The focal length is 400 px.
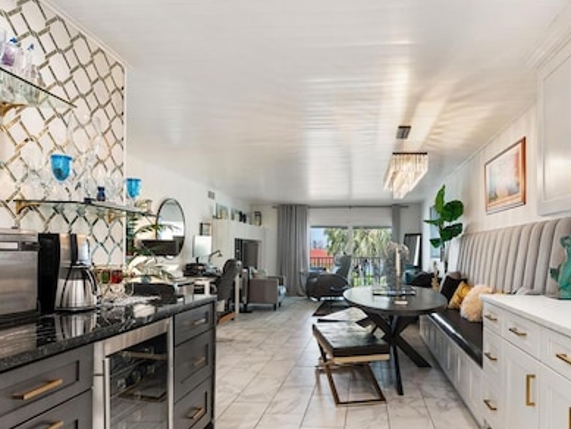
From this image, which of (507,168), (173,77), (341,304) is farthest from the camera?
(341,304)

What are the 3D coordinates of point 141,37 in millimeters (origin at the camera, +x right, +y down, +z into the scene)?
(-819, -1023, 2540)

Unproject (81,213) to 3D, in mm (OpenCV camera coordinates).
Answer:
(-1077, 10, 2293)

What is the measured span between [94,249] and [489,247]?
3649 mm

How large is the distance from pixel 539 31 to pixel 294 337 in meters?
4.48

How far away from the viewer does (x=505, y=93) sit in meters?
2.99

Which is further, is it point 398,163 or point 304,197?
point 304,197

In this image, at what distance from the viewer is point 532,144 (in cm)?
327

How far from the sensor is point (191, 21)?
2327 mm

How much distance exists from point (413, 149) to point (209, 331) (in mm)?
3363

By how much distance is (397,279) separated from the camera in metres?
4.04

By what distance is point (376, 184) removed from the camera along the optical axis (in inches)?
275

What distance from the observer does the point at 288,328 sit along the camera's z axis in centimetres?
610

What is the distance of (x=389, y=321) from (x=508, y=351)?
188 centimetres

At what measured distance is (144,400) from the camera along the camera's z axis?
1768 mm

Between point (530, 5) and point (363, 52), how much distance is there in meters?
0.93

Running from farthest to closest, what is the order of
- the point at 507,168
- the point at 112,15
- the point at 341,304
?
the point at 341,304 > the point at 507,168 > the point at 112,15

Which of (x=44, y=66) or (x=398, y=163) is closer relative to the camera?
(x=44, y=66)

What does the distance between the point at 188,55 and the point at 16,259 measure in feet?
5.38

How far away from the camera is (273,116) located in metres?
3.81

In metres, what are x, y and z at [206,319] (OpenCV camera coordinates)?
(-0.46, 0.64, 2.43)

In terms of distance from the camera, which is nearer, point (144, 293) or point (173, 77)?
point (144, 293)

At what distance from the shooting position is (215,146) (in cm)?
500
